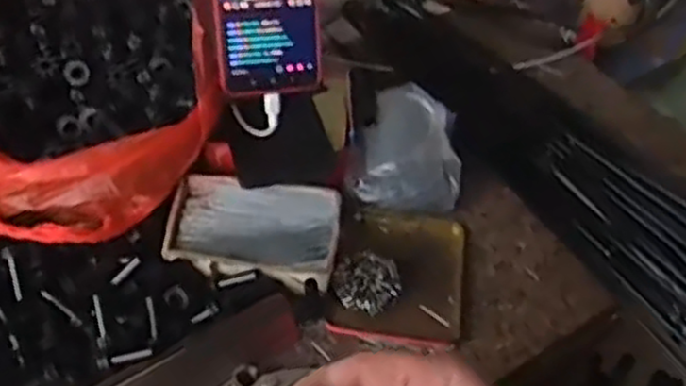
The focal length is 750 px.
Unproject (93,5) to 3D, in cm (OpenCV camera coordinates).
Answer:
(-19.2, -14.3, 59.0)

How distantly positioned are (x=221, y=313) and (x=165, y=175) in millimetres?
108

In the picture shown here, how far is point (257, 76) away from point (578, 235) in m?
0.287

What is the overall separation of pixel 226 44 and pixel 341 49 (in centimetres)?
23.5

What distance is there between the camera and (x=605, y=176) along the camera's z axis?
2.099 ft

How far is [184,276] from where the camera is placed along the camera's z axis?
55.1 cm

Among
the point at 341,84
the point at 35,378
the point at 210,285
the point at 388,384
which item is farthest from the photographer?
the point at 341,84

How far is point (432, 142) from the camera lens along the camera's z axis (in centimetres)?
63.6

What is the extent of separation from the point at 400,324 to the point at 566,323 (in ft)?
0.418

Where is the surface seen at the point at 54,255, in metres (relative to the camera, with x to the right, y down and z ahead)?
(-0.205, 0.044, 0.528)

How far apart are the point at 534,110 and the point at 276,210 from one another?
0.820ft

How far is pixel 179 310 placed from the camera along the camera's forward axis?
54.1 centimetres

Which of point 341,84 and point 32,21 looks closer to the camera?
point 32,21

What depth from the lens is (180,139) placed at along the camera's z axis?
54.6cm

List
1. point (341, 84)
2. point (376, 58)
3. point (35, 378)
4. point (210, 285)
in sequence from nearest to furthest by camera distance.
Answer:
1. point (35, 378)
2. point (210, 285)
3. point (341, 84)
4. point (376, 58)

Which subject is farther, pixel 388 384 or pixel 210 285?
pixel 210 285

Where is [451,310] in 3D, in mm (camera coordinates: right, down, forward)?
(82, 90, 568)

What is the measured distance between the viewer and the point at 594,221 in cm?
61.9

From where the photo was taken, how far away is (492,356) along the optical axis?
21.53 inches

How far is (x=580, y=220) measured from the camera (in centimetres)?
62.3

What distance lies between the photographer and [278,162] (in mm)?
594

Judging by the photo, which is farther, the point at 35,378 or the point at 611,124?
the point at 611,124

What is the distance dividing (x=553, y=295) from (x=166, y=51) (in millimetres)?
356
